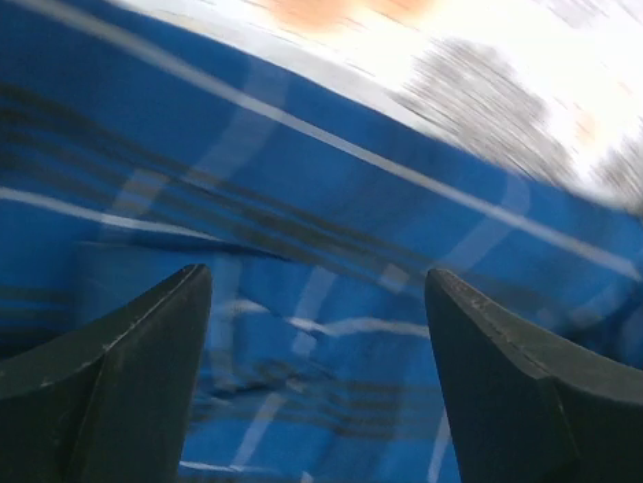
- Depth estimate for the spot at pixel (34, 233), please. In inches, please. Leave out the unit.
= 7.6
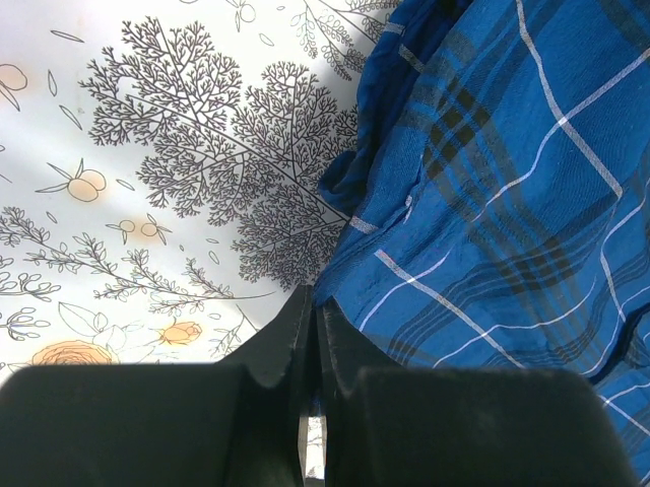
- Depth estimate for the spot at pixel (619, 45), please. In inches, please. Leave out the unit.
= 7.3
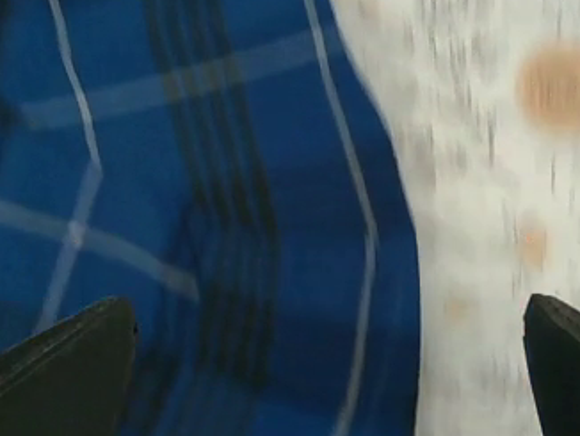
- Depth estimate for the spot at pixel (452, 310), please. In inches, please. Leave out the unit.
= 11.5
